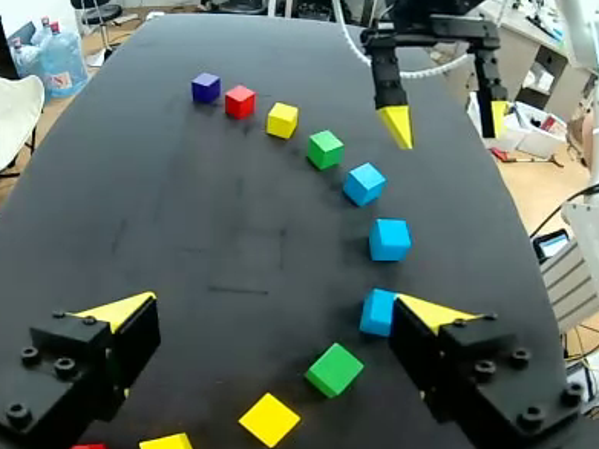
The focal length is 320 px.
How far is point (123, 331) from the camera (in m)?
0.08
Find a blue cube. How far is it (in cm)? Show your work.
Position in the image: (389, 239)
Endpoints: (390, 219), (390, 261)
Span in the image = 261 - 219 = 42 px
Actual span ≈ 4.0 cm
Distance = focal length · actual span / span in the image = 320 · 4.0 / 42 = 30.5 cm
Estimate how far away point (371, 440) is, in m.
0.19
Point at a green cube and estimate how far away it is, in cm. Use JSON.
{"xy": [336, 370], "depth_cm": 20.4}
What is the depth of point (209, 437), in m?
0.18
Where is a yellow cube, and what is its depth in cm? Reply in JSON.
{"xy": [270, 419], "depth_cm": 17.8}
